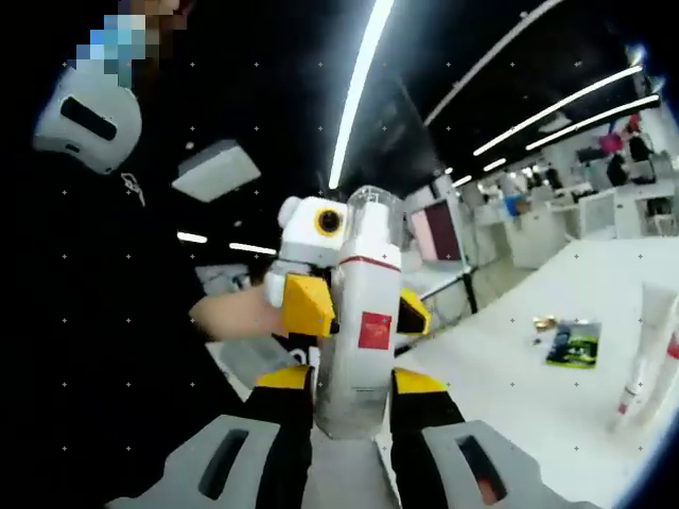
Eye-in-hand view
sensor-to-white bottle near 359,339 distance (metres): 0.09
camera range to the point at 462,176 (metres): 4.61
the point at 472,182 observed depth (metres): 4.53
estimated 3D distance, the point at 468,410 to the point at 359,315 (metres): 0.36
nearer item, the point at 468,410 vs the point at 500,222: point at 468,410
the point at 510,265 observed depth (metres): 2.85
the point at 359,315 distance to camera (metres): 0.09
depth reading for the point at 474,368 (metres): 0.39
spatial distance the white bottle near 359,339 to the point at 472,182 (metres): 5.64
